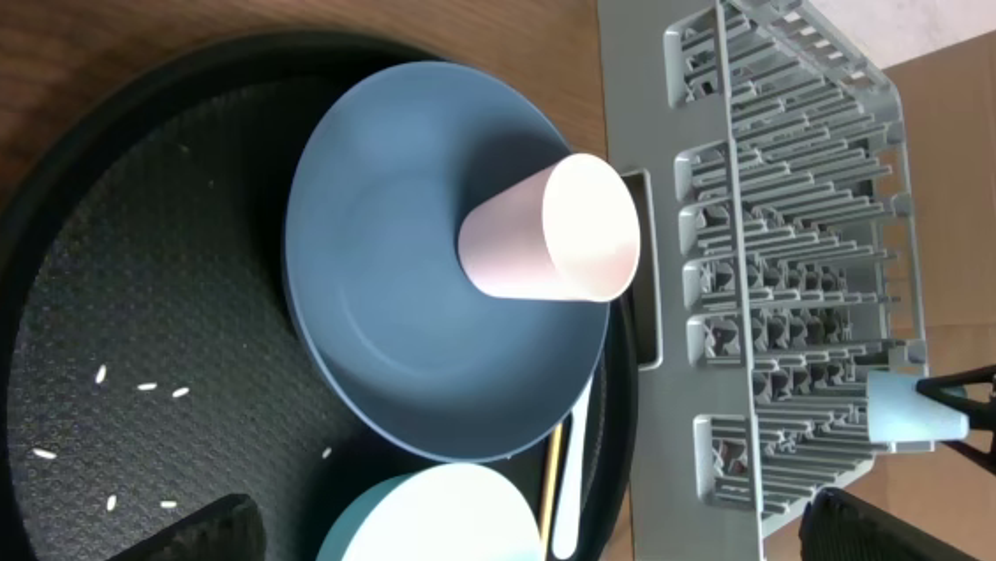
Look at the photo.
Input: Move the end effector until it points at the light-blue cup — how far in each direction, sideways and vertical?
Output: Jog 5.5 cm left and 17.6 cm down.
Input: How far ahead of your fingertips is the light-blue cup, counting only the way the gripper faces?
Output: Roughly 14.8 cm ahead of the tips.
